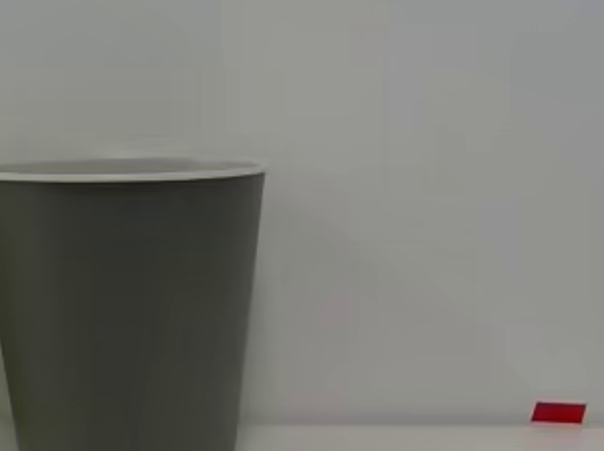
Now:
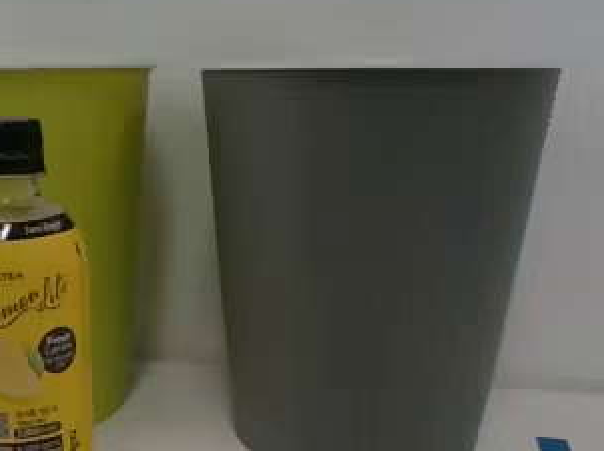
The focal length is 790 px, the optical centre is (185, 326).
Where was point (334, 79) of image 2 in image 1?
[70, 190]
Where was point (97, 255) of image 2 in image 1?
out of view
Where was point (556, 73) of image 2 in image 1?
[262, 176]
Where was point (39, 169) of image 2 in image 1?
out of view
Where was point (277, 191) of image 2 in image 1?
[36, 279]
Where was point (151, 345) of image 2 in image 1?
out of view
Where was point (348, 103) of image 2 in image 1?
[84, 209]
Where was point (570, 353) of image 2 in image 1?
[315, 393]
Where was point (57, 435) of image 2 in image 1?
out of view
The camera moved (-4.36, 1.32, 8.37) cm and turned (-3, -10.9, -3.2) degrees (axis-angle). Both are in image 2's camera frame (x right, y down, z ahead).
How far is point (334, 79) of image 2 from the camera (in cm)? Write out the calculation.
Same point in image 1: (70, 190)
Lens distortion: small
With the camera's turn undone = (70, 190) rotated by (3, 10.9, 3.2) degrees = (230, 146)
Disparity in x = 230 - 334 = -104 px
Pixels from centre = 230 - 185 = 45 px
Depth = (focal length · move right - pixels from centre · move ahead) / disparity = (790 · (-4.36) - 45 · 8.37) / (-104) = (-3444.4 - 376.65) / (-104) = -3821.05 / (-104) = 36.7 cm
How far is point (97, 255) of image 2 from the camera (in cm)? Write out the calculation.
Same point in image 1: out of view, so can't triangulate
Estimated depth ≈ 48.1 cm
